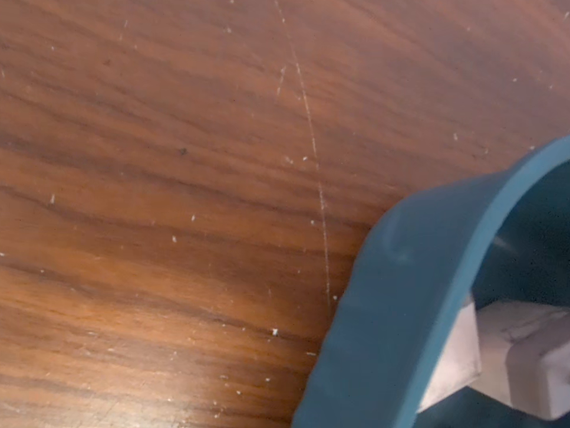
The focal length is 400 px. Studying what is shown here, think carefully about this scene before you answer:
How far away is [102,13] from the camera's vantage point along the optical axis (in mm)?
126

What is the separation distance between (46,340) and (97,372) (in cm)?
2.1

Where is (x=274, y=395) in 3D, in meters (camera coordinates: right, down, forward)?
(-0.005, 0.071, 0.160)

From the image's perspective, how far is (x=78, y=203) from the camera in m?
0.12

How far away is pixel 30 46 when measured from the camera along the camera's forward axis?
0.12m

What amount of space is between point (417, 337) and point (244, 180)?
76mm

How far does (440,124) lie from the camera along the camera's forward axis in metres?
0.19

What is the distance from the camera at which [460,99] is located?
195mm

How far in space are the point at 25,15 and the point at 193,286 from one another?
3.81 inches

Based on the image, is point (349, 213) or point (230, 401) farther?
point (349, 213)

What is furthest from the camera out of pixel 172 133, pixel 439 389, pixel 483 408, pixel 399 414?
pixel 483 408

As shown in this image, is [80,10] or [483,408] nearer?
[80,10]

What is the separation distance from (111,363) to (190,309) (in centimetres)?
3.4

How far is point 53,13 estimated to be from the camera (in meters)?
0.12

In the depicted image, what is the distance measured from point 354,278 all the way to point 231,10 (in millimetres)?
100

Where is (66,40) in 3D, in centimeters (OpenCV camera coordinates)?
(-6.9, -5.0, 12.1)

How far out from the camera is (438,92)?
18.9 cm

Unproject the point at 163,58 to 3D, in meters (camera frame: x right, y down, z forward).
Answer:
(-0.042, -0.048, 0.135)

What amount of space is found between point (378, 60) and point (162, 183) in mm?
96

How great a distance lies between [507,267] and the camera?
20.5 centimetres

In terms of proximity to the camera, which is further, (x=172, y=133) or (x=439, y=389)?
(x=439, y=389)

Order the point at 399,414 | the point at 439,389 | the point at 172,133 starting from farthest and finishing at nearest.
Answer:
the point at 439,389, the point at 172,133, the point at 399,414

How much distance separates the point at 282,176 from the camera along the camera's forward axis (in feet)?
0.52
